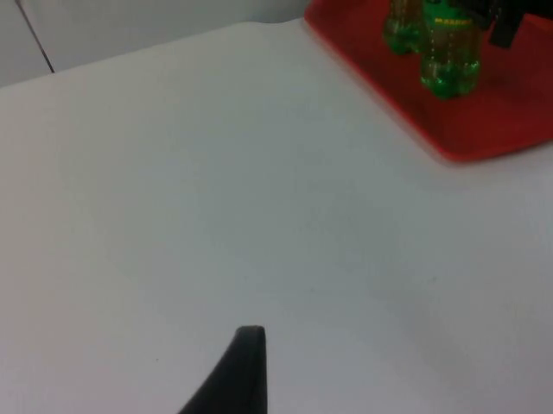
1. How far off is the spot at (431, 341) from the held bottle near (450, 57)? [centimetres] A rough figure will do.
The segment joining the held bottle near (450, 57) and the spot at (431, 341) has a length of 31cm.
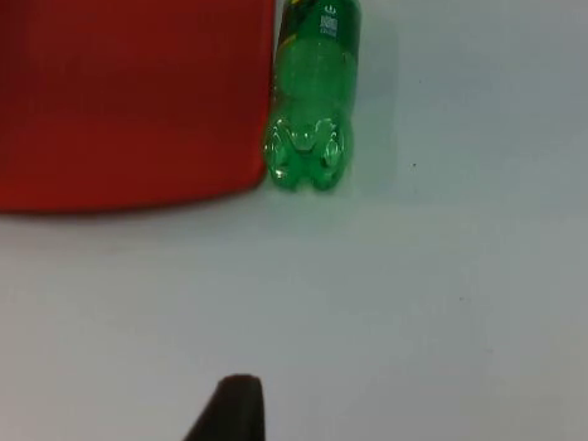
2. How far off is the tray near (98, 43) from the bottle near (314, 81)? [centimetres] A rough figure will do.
The segment joining the bottle near (314, 81) and the tray near (98, 43) has a length of 22cm.
